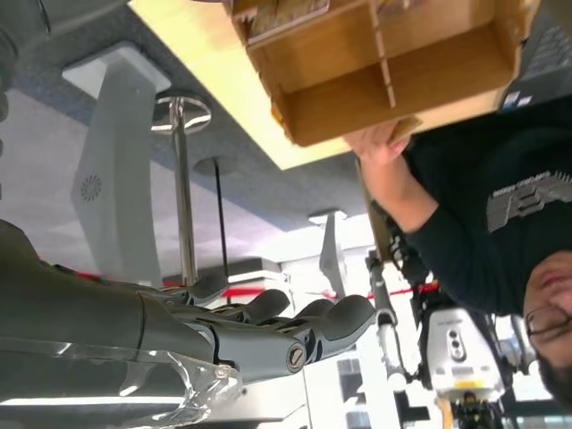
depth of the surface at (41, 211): 276.3 cm
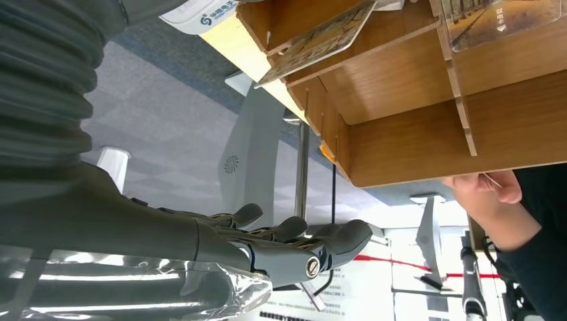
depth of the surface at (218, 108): 192.1 cm
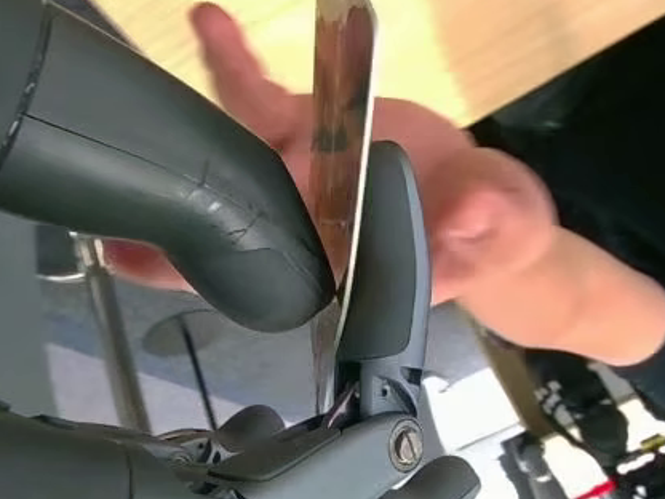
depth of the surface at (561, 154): 84.8 cm
